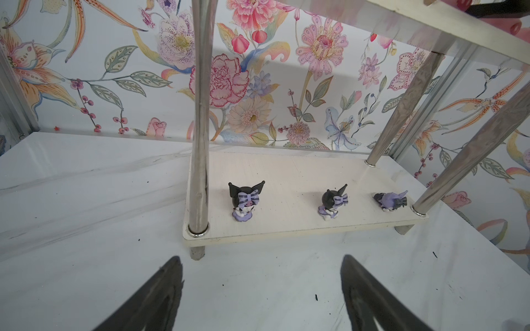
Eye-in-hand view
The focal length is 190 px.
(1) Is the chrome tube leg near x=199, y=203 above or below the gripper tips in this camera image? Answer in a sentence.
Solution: The chrome tube leg near x=199, y=203 appears above the gripper tips in the camera image.
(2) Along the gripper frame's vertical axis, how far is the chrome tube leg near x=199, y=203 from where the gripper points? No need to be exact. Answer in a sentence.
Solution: You'd move 0.06 meters down.
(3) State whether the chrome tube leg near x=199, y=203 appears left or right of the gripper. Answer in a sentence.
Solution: It's left for the chrome tube leg near x=199, y=203.
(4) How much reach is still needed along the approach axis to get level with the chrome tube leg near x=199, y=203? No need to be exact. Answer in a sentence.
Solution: That'd be 0.12 meters.
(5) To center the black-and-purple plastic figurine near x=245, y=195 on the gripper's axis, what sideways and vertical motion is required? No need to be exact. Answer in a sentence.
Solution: Move 0.02 meters left and 0.07 meters down.
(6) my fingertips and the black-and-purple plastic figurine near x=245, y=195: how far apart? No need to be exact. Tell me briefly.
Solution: Estimated at 0.16 meters.
